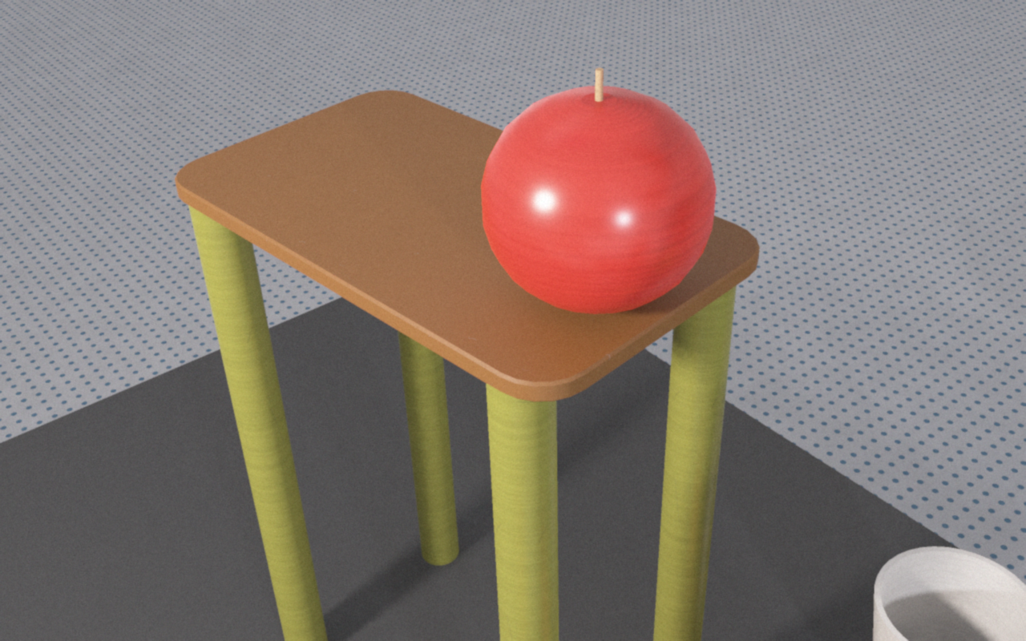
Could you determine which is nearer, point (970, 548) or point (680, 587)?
point (680, 587)

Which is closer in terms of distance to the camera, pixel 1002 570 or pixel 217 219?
pixel 217 219

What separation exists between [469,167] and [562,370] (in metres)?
0.148

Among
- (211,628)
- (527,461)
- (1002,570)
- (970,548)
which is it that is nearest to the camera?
(527,461)

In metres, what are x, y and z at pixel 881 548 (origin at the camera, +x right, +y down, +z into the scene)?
(0.229, 0.142, 0.698)

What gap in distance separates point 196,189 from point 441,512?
0.280 m

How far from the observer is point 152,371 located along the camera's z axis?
2.018m

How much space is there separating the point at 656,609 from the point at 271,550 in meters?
0.202

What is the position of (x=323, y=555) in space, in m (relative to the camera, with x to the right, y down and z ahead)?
(-0.119, 0.148, 0.707)

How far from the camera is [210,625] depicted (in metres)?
0.664

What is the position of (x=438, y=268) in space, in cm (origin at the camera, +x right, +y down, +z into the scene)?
(-2.7, -1.9, 41.1)

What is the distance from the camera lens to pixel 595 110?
1.147 ft

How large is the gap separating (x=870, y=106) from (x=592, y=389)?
226.8 centimetres

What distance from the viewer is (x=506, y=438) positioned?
37.5 cm

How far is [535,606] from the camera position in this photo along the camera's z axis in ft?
1.380

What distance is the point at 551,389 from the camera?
0.354 m

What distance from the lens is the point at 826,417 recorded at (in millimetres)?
1859

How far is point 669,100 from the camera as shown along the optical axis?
9.576 feet

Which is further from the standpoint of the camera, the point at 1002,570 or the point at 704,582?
the point at 1002,570

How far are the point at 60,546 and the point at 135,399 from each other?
15.1 centimetres

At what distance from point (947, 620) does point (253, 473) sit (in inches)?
14.57

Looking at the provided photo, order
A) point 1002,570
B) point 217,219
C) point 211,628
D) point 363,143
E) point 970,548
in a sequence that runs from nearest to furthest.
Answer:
point 217,219, point 363,143, point 1002,570, point 211,628, point 970,548

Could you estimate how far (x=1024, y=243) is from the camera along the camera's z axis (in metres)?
2.286
